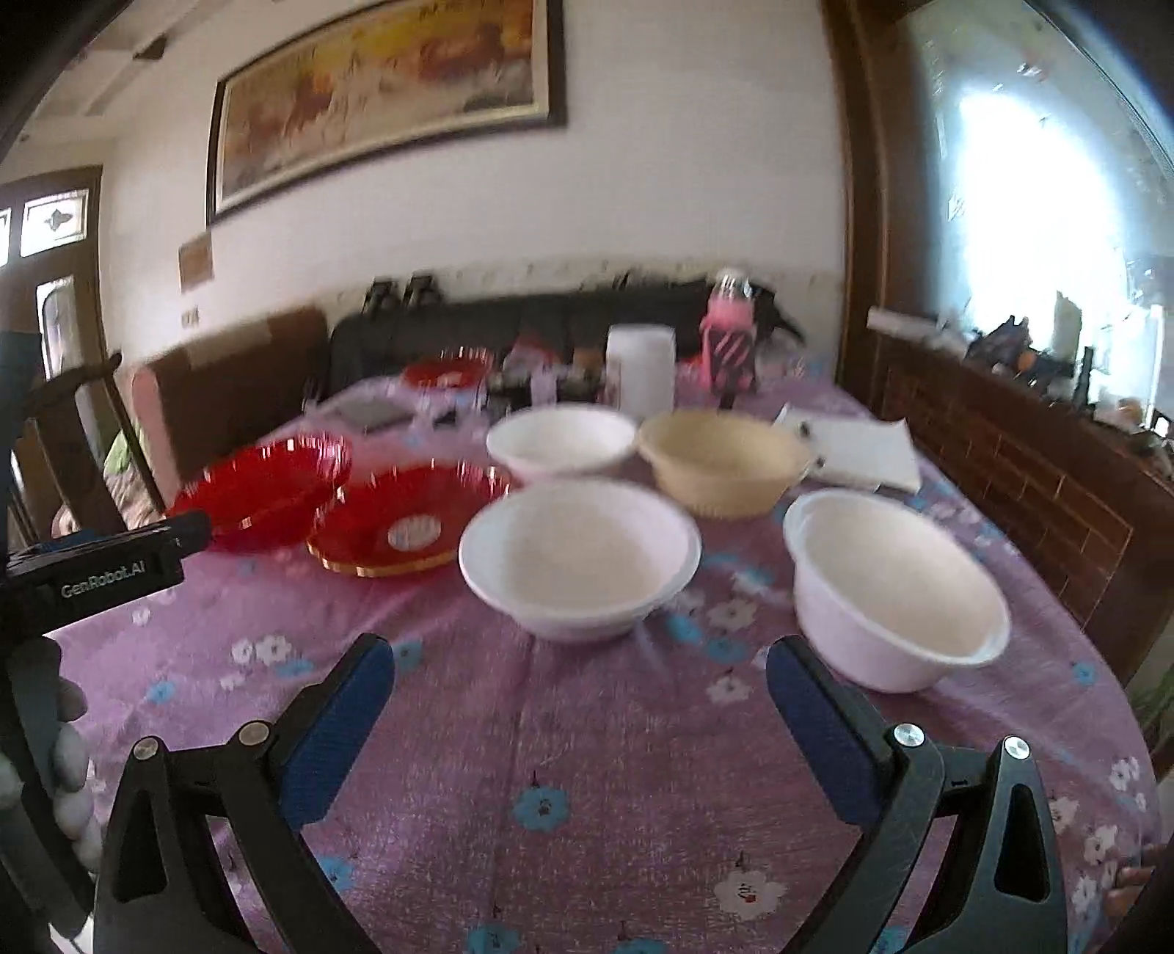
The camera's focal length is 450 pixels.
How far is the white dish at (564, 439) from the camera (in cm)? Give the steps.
Real size ≈ 12.8 cm
Edge pixels: (488, 450), (636, 432)
Size in the image = √((636 − 488)² + (450 − 432)²) = 149 px
Distance = focal length × real size ÷ size in the image = 450 × 12.8 ÷ 149 = 38.7 cm
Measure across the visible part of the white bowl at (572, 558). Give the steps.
Real size ≈ 12.8 cm
Edge pixels: (458, 560), (698, 560)
Size in the image = 698 − 458 = 240 px
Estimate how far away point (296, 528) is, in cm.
31.9
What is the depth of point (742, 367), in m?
0.471
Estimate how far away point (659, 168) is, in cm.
139.2
